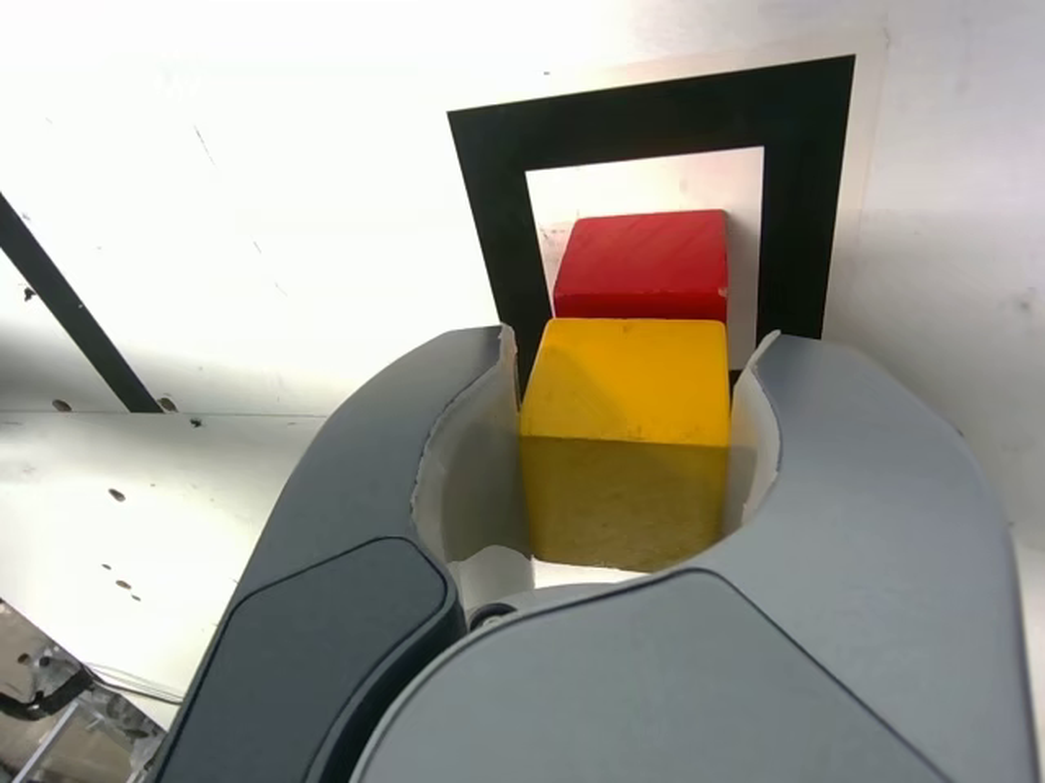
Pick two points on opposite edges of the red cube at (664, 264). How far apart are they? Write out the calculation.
Physical span ≈ 4.0 cm
Edges: (561, 261), (728, 266)
Span in pixels = √((728 − 561)² + (266 − 261)²) = 167 px
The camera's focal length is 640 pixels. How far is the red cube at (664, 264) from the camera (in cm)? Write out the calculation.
Depth = focal length × physical span / span in pixels = 640 × 4.0 / 167 = 15.3 cm
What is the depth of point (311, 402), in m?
0.26
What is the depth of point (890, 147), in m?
0.15
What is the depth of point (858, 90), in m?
0.14
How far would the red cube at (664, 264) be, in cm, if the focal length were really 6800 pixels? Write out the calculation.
Depth = focal length × physical span / span in pixels = 6800 × 4.0 / 167 = 162.9 cm
